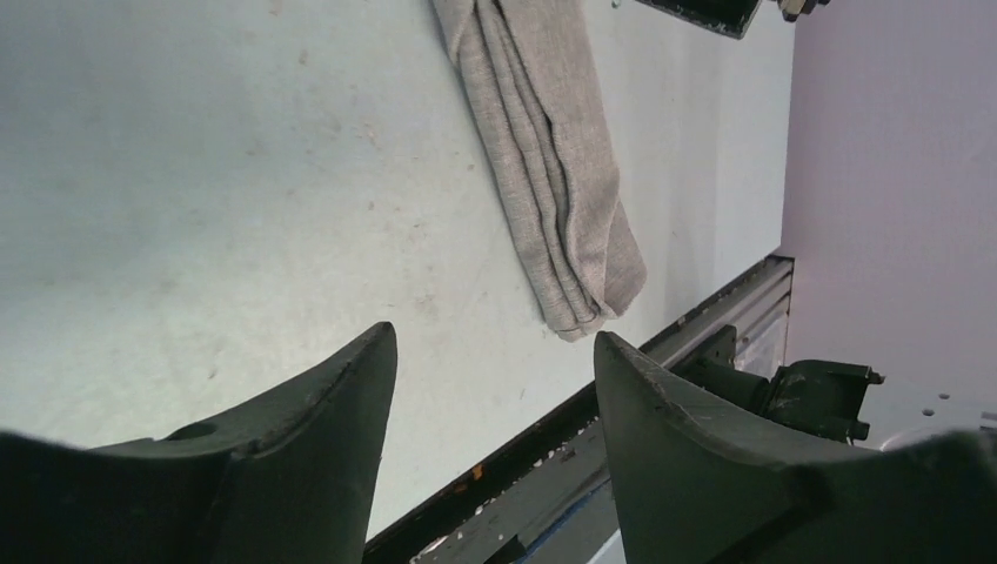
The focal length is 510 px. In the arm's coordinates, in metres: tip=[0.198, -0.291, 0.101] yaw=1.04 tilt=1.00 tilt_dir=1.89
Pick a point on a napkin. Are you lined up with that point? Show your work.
Napkin: pixel (551, 176)
Spot straight below the gripper: (334, 296)
Error right in the image ≈ 0.123 m
Error up in the image ≈ 0.050 m
Image right, in the arm's axes = (cos(yaw), sin(yaw)) = (cos(1.04), sin(1.04)) = (0.506, 0.862)
Image up, in the arm's axes = (-sin(yaw), cos(yaw)) = (-0.862, 0.506)
Move = error right × image right + error up × image up = 0.123 × (0.506, 0.862) + 0.050 × (-0.862, 0.506) = (0.019, 0.131) m
Target = tip + move = (0.198, -0.291) + (0.019, 0.131) = (0.217, -0.160) m
Length of the move = √(0.019² + 0.131²) = 0.132 m
Lined up (within 0.02 m)? 0.132 ≥ 0.02, so no
